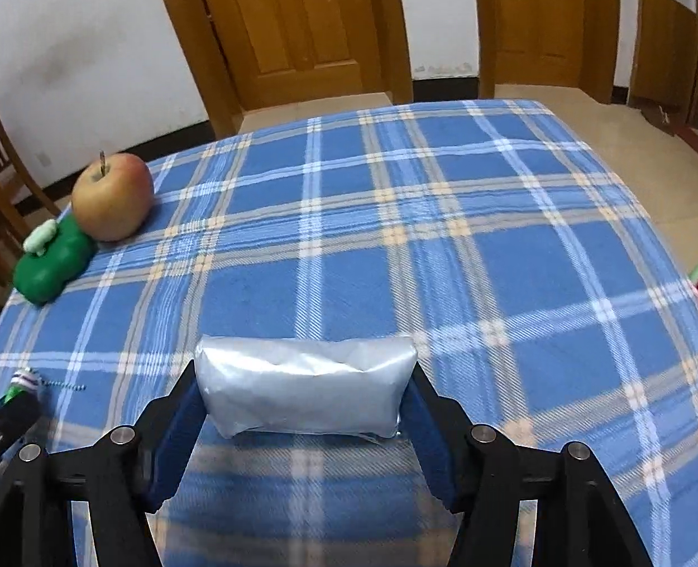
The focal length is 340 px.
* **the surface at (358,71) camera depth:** 153.8 cm
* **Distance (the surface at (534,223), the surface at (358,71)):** 171.5 cm
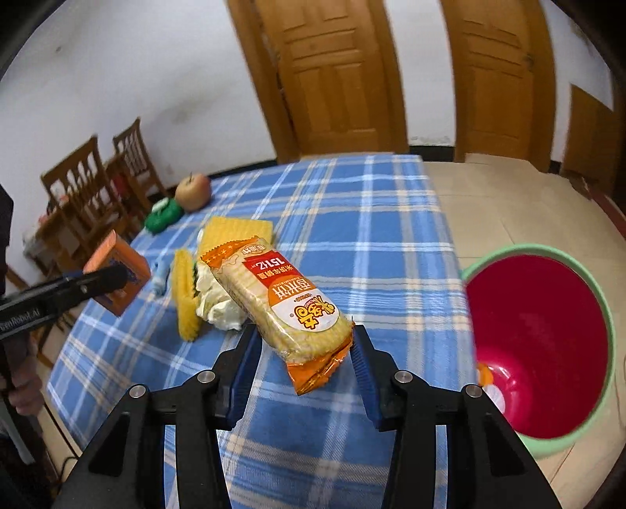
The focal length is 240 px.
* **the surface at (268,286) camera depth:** 11.6 cm
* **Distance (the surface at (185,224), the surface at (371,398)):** 40.5 cm
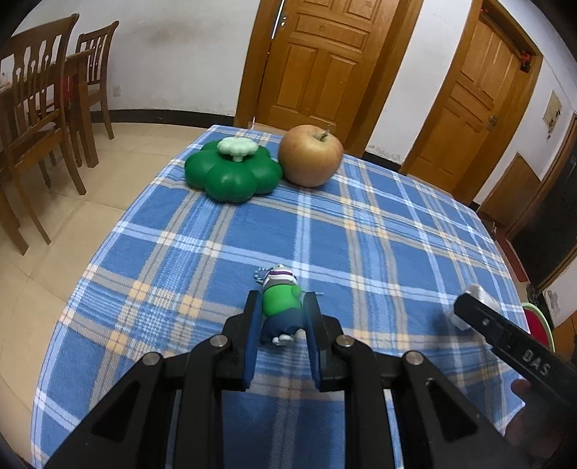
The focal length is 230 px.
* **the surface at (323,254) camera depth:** 18.2 cm
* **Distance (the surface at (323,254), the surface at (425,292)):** 10.6 cm
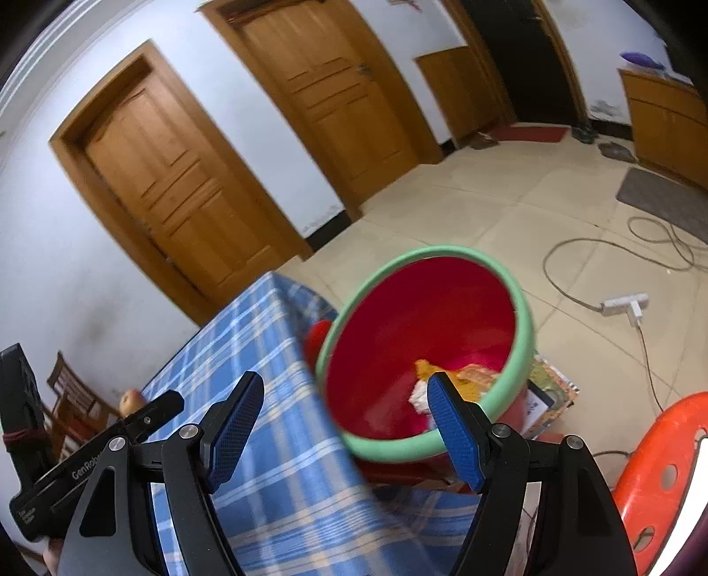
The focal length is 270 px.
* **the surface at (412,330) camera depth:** 39.7 cm
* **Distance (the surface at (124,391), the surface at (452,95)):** 375.8 cm
